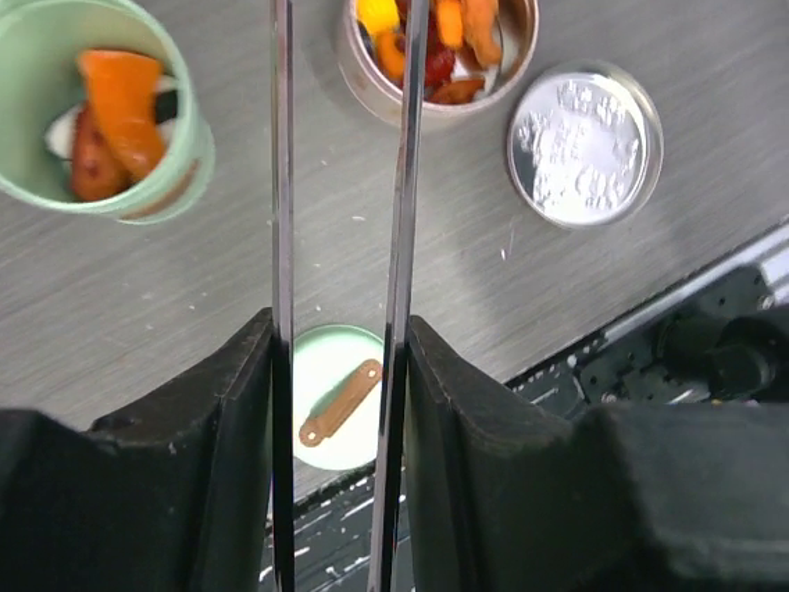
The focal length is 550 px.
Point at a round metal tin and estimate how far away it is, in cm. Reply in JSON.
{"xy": [586, 129], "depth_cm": 45.8}
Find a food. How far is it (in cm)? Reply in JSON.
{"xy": [463, 49], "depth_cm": 42.3}
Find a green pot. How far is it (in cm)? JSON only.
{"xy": [9, 81], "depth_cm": 27.3}
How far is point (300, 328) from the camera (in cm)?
42.4
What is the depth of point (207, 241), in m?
0.410
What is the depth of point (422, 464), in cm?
9.5
